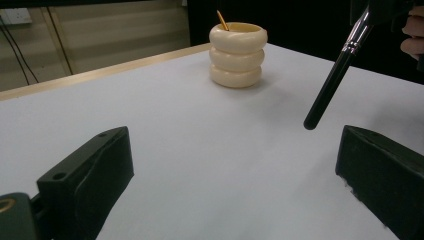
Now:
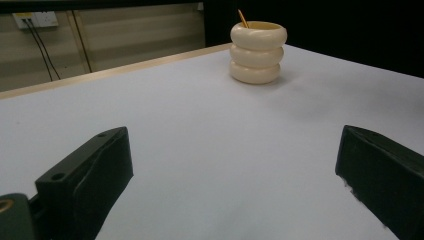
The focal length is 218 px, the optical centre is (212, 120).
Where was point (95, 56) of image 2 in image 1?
[75, 55]
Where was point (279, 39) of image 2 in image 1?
[259, 42]
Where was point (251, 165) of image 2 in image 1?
[229, 181]
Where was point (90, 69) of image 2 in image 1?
[70, 69]
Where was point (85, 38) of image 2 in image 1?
[63, 36]
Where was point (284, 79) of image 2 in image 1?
[266, 82]
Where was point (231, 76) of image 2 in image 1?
[212, 80]
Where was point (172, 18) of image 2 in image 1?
[155, 14]
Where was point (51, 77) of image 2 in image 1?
[26, 77]
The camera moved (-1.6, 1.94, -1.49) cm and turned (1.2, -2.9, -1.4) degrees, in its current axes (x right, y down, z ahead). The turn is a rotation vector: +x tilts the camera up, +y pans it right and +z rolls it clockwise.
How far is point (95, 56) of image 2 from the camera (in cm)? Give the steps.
Match in image 1: (75, 55)
Lens distortion: small
With the camera's turn undone = (75, 55) rotated by (-1.2, 2.9, 1.4) degrees = (92, 59)
Disparity in x = 92 - 95 = -3 px, too small to triangulate
Depth by eye ≈ 141.5 cm
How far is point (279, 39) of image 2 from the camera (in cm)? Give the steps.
Match in image 1: (259, 42)
Lens distortion: small
With the camera's turn undone = (259, 42) rotated by (-1.2, 2.9, 1.4) degrees = (272, 47)
Disparity in y = 47 - 39 = 8 px, too small to triangulate
Depth by eye ≈ 37.5 cm
